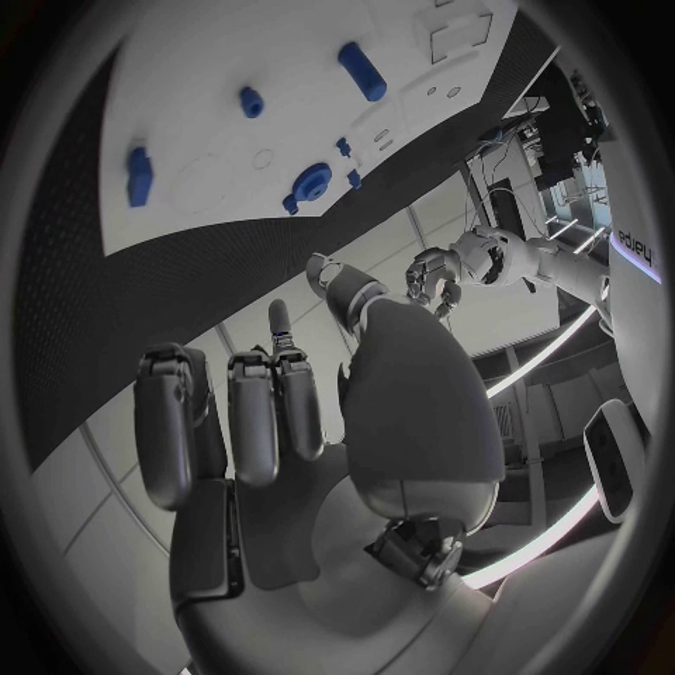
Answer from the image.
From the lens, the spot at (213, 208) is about 6.6 inches away.
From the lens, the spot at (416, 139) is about 10.8 inches away.
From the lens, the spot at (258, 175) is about 6.7 inches away.
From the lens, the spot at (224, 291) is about 18.5 inches away.
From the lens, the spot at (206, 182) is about 5.0 inches away.
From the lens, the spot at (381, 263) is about 63.2 inches away.
